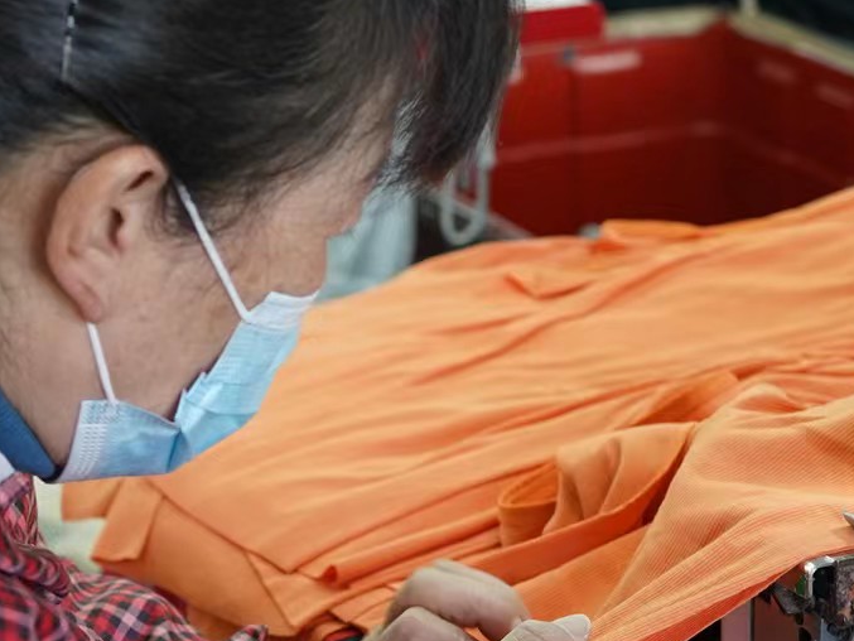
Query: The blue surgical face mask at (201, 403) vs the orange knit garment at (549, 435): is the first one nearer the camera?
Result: yes
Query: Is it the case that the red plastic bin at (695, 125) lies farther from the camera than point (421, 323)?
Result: yes
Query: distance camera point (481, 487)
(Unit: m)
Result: Roughly 1.657 metres from the viewpoint.
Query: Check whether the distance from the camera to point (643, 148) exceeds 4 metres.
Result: no
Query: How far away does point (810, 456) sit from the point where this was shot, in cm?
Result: 152.1 centimetres from the camera.
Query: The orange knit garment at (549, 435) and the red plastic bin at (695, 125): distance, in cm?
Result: 80.3 centimetres or so.
